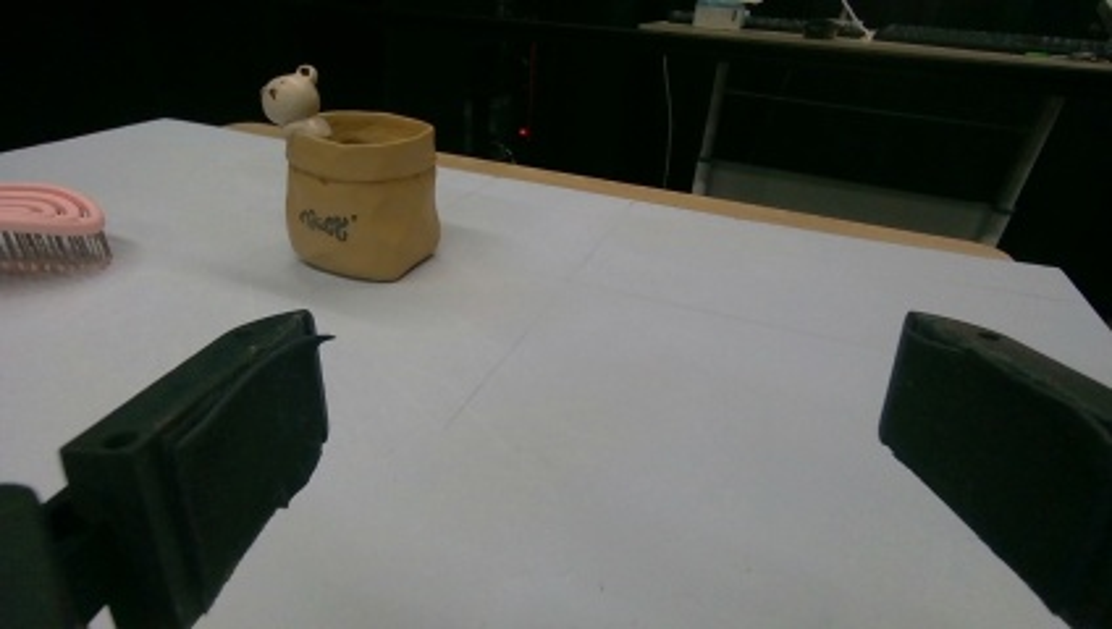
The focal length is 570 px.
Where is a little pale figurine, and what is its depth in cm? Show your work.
Pixel: (292, 98)
Opposite edges: (286, 75), (299, 131)
Size in pixels = √((299 - 286)² + (131 - 75)²) = 57 px
True size ≈ 2.7 cm
Distance = focal length · true size / size in pixels = 570 · 2.7 / 57 = 27.0 cm
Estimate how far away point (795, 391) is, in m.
0.250
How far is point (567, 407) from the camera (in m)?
0.235
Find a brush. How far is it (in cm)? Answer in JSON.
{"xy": [51, 221], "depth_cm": 29.0}
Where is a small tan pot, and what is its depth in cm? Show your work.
Pixel: (360, 182)
Opposite edges: (287, 195), (434, 195)
Size in pixels = 434 - 287 = 147 px
True size ≈ 7.8 cm
Distance = focal length · true size / size in pixels = 570 · 7.8 / 147 = 30.2 cm
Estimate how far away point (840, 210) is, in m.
1.603
